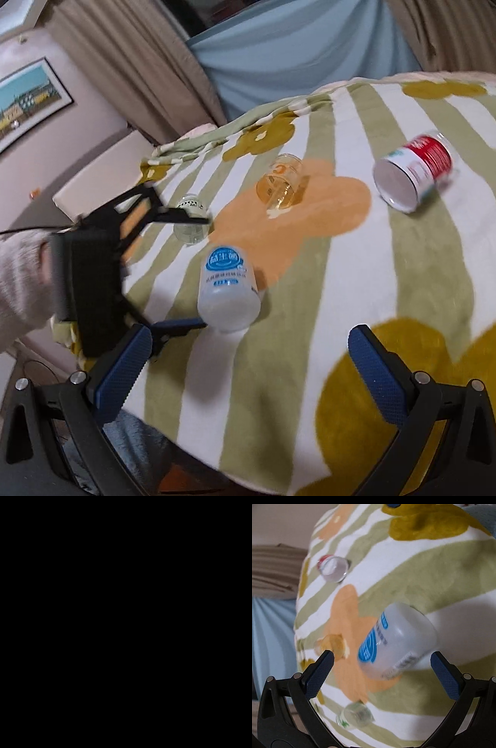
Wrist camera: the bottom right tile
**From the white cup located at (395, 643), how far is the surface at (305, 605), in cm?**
54.0 cm.

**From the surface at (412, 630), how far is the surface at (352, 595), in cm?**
16.4 cm.

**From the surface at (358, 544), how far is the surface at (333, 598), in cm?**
15.1 cm.

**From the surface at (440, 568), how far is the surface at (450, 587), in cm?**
2.6 cm.

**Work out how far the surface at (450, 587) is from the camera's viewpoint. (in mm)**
99 mm.

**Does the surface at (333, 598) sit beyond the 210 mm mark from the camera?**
Yes.

